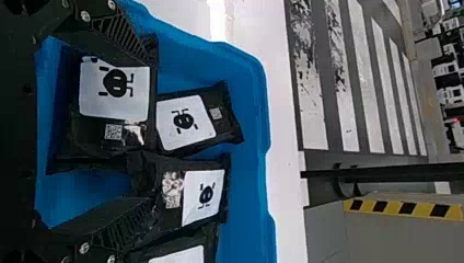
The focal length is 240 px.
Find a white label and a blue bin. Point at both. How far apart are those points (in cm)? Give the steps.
White label: at (184, 125), depth: about 26.7 cm
Blue bin: at (200, 63), depth: about 28.8 cm
Offset in the image plane: about 7.8 cm
Depth offset = 28.8 - 26.7 = 2.1 cm
Total distance = sqrt(offset in the image plane^2 + depth offset^2) = sqrt(7.8^2 + 2.1^2) = 8.1 cm
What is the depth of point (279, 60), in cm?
48.4
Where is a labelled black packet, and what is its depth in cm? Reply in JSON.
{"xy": [188, 246], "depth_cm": 24.8}
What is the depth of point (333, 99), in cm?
240.4
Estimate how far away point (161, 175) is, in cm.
21.6
